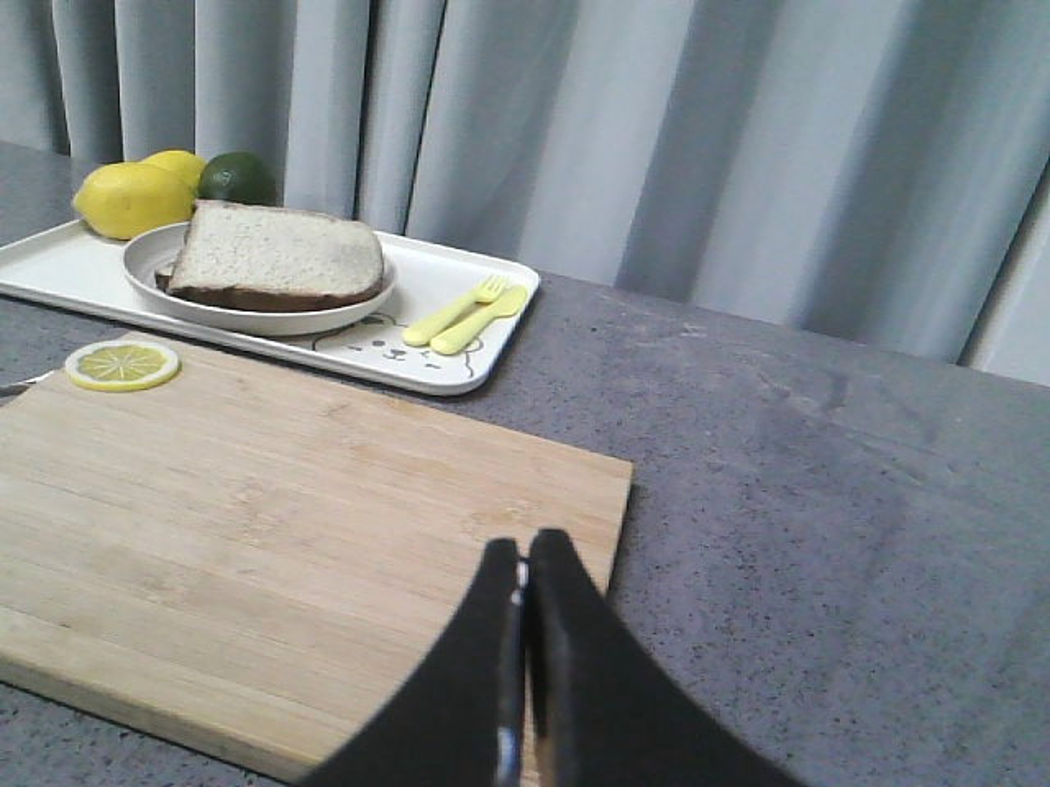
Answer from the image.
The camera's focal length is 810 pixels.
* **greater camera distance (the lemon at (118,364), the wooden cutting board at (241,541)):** The lemon.
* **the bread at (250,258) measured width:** 13.6 centimeters.
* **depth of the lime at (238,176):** 71.2 centimeters.
